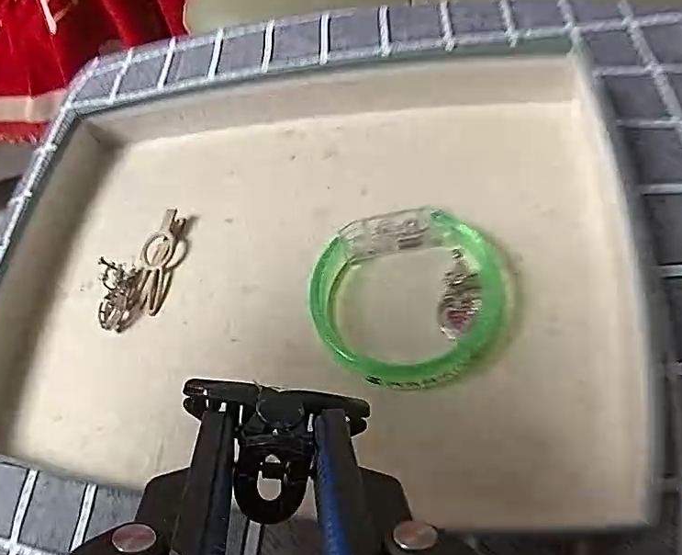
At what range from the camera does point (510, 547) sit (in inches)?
6.71

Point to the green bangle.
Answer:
(413, 296)

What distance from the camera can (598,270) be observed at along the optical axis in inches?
8.45

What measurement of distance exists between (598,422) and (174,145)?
0.27 meters

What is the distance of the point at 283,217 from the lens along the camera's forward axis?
266 mm

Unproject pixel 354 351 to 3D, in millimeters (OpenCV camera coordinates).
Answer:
(6, 29, 219)

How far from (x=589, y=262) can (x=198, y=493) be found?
0.19 meters

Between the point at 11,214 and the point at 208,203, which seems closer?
the point at 208,203

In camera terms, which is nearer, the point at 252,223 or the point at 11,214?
the point at 252,223

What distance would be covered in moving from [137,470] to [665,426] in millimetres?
209

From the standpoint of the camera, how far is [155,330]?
0.815ft

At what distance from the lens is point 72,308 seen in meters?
0.27

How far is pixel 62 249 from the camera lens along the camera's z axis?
0.29 meters

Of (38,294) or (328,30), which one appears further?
(328,30)

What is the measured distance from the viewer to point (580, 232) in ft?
0.74

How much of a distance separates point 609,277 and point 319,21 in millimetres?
255

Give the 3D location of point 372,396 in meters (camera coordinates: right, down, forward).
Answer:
(0.012, 0.044, 0.209)

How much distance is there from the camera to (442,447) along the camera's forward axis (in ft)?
0.64

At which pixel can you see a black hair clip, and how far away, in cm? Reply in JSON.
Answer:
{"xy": [275, 429], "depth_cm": 12.0}
